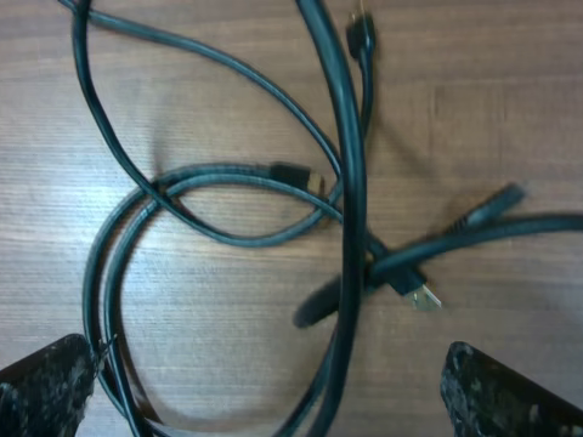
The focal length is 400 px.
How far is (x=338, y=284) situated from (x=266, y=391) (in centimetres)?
6.5

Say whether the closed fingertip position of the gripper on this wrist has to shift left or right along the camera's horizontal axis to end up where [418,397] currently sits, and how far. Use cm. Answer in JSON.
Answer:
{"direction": "right", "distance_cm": 6.8}

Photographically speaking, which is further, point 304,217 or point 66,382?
point 304,217

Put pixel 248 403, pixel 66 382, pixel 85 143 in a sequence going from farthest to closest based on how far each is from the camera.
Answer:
pixel 85 143 > pixel 248 403 > pixel 66 382

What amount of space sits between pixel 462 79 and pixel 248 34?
12.2 cm

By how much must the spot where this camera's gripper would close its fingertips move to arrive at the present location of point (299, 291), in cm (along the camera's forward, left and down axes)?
(10.8, -1.0, 0.4)

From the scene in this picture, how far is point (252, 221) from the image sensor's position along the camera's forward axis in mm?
209

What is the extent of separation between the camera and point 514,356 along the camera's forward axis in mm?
197

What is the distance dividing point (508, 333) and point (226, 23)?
0.739 ft

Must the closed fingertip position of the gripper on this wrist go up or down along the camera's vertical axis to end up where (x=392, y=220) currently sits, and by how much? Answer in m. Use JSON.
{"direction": "up", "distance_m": 0.033}

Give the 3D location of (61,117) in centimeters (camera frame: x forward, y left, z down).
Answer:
(22.1, 13.4, -5.9)

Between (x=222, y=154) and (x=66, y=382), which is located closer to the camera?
(x=66, y=382)

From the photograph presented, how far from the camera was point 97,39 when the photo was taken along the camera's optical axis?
0.746ft

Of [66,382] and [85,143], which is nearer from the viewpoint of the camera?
[66,382]

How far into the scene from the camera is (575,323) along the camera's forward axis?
198 millimetres

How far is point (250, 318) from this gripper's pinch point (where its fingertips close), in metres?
0.11

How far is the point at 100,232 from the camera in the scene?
0.21 meters

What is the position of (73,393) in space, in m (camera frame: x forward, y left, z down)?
(0.084, 0.049, 0.039)

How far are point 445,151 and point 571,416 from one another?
16.9 cm

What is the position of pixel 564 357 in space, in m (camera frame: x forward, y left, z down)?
(0.196, -0.132, 0.068)

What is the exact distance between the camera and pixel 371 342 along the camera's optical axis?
0.652ft

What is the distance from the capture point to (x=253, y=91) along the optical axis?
22.0 cm

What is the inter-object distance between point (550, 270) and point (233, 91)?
7.49 inches

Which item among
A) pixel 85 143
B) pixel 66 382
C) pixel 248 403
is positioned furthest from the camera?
pixel 85 143

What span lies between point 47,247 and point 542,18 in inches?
11.85

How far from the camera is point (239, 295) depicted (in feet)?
0.67

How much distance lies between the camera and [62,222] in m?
0.21
